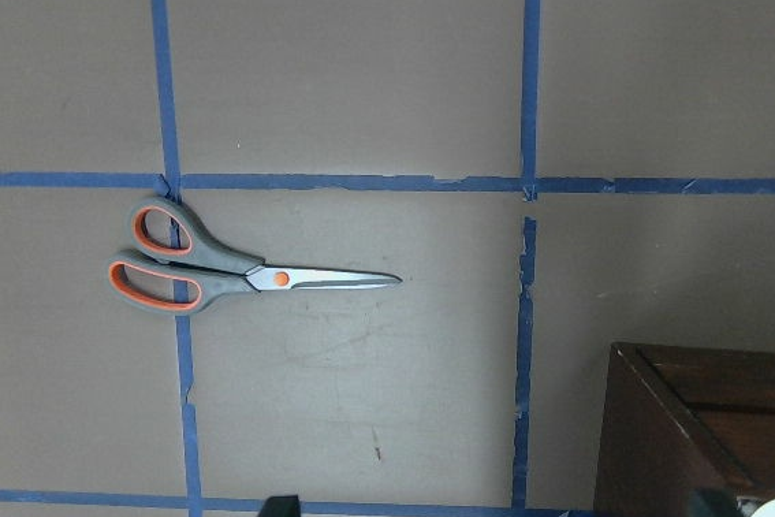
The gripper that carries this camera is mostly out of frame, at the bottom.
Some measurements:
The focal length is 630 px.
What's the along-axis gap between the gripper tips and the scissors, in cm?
28.4 centimetres
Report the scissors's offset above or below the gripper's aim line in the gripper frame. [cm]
up by 3.6 centimetres
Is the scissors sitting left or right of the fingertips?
left
